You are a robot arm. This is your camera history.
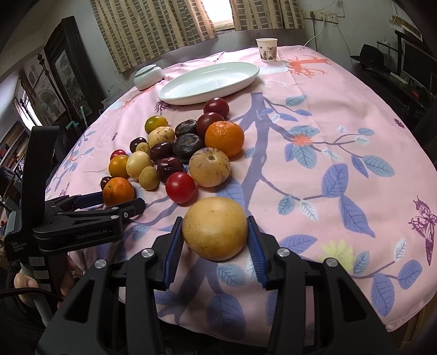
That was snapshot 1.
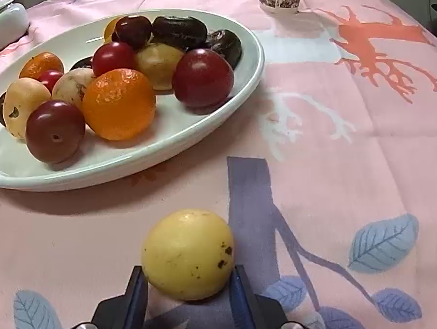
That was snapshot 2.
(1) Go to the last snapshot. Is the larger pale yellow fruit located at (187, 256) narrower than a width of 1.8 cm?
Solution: no
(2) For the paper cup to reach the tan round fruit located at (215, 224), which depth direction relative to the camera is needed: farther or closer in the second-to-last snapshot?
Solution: closer
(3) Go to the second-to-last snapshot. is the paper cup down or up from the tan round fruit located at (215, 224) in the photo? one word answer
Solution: up
